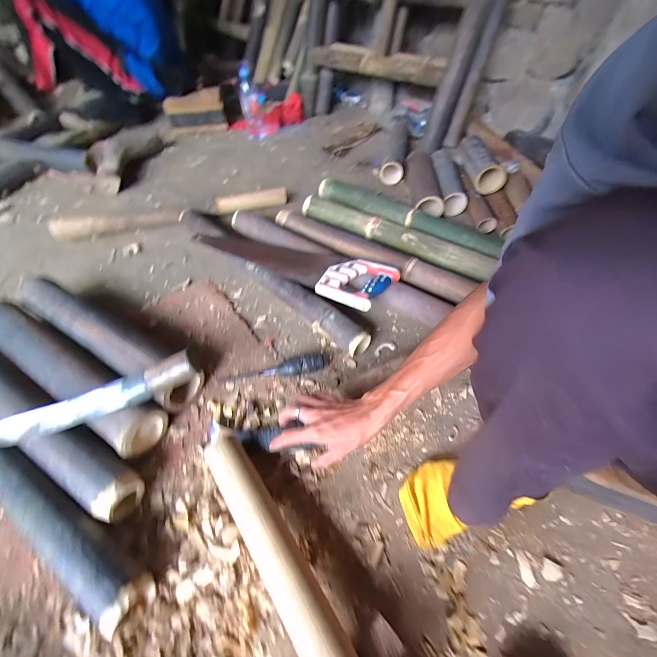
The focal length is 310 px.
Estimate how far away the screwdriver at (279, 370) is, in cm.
58.6
